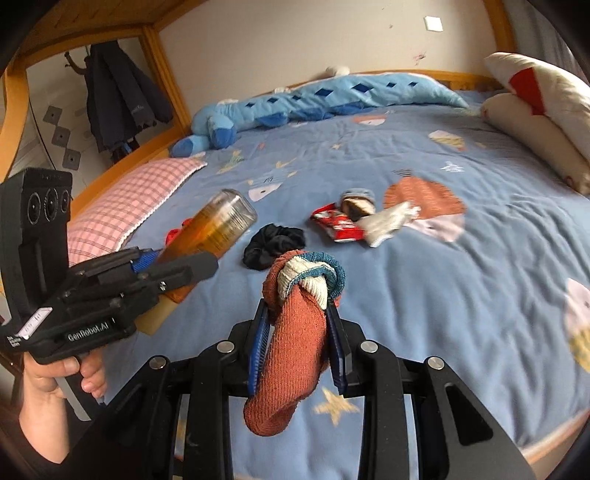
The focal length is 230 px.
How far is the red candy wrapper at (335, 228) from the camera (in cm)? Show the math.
Actual span ≈ 3.6 cm
Edges: (328, 236), (347, 216)
Apparent span = √((347 − 328)² + (236 − 216)²) = 28 px
Depth = focal length × actual span ÷ apparent span = 230 × 3.6 ÷ 28 = 29.6 cm
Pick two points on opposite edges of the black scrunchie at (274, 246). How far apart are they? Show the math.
Actual span ≈ 8.9 cm
Edges: (242, 261), (298, 228)
Apparent span = √((298 − 242)² + (261 − 228)²) = 65 px
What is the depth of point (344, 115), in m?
0.87
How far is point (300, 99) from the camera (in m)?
0.89
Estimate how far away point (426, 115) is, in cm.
66.9
